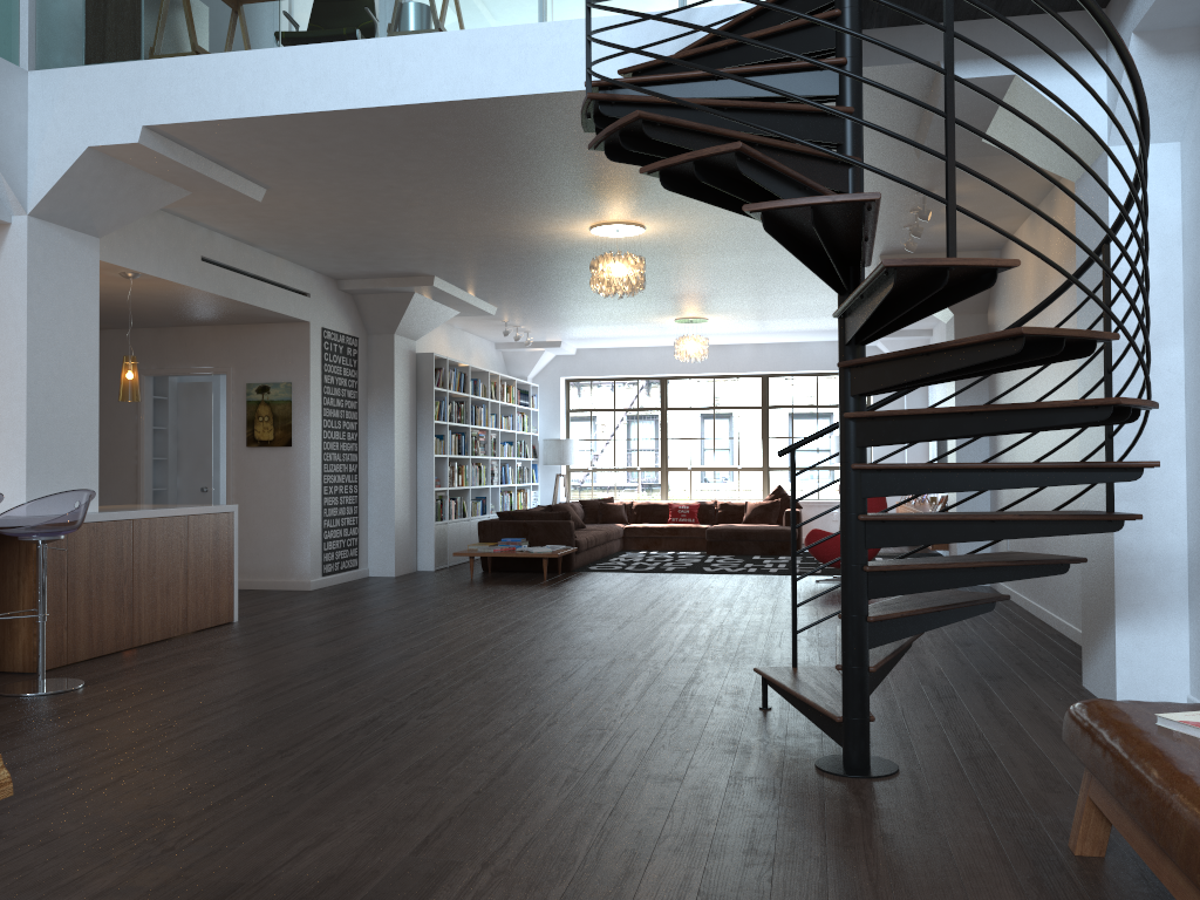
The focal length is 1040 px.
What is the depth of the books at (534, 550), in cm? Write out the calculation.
Endpoints: (516, 550), (552, 549)
Physical span ≈ 37.1 cm
Apparent span = √((552 - 516)² + (550 - 549)²) = 36 px
Distance from the camera = focal length · physical span / apparent span = 1040 · 37.1 / 36 = 1071.8 cm
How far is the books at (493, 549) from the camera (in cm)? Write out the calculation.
Endpoints: (476, 547), (515, 550)
Physical span ≈ 40.2 cm
Apparent span = √((515 - 476)² + (550 - 547)²) = 39 px
Distance from the camera = focal length · physical span / apparent span = 1040 · 40.2 / 39 = 1072.0 cm
